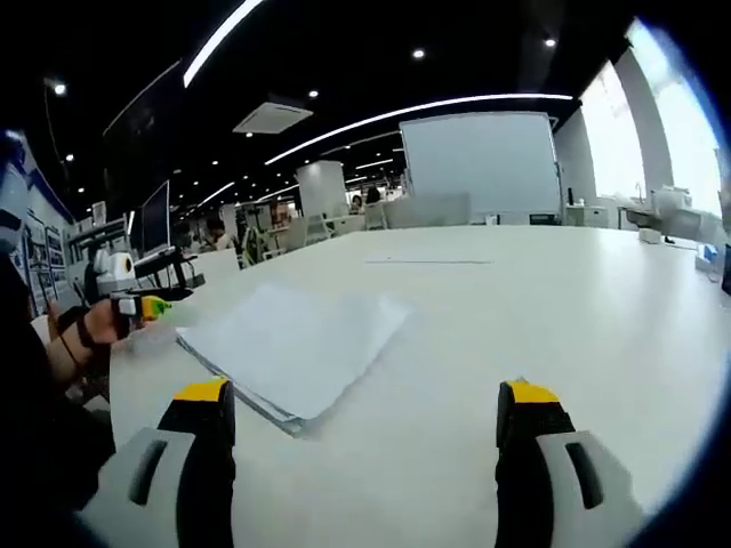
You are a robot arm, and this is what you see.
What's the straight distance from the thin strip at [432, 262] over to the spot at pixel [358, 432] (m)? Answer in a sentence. Between the thin strip at [432, 262] and the spot at pixel [358, 432], the distance is 0.406m.
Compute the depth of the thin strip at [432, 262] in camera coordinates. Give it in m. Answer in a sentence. The camera sees the thin strip at [432, 262] at a depth of 0.486m.
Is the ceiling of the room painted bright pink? No, the ceiling is black.
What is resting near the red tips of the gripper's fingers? The tips of the gripper's fingers are yellow rather than red, and white sheets lie near the left one.
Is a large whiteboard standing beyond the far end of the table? Yes, it is.
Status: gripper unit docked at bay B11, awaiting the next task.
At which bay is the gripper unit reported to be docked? Bay B11.
